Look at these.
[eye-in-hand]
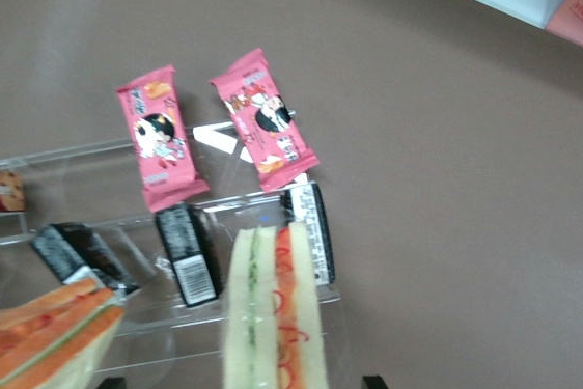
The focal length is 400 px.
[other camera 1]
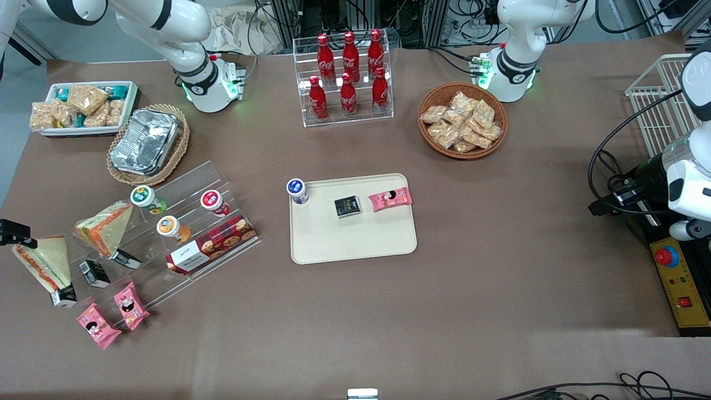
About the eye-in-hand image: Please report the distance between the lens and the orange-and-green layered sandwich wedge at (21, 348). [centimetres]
21.2 centimetres
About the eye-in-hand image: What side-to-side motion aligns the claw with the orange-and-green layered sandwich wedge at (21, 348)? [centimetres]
Left 12.5 centimetres
